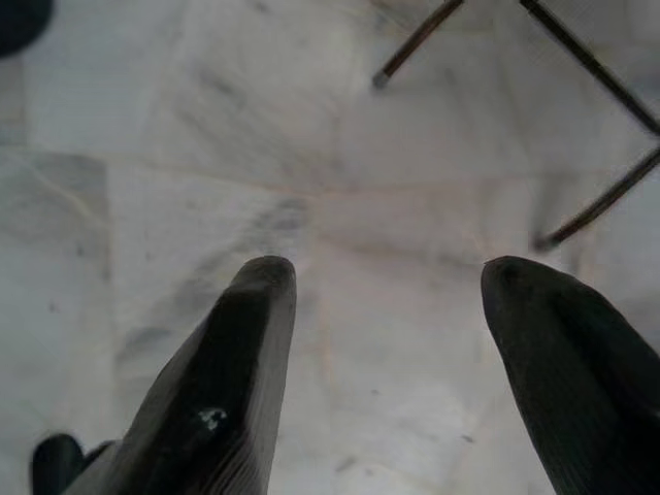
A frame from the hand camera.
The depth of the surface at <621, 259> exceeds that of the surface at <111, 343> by 15 cm.
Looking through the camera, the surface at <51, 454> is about 60 cm away.
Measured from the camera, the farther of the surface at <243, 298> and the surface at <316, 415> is the surface at <316, 415>.
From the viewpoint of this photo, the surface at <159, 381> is 6 cm away.
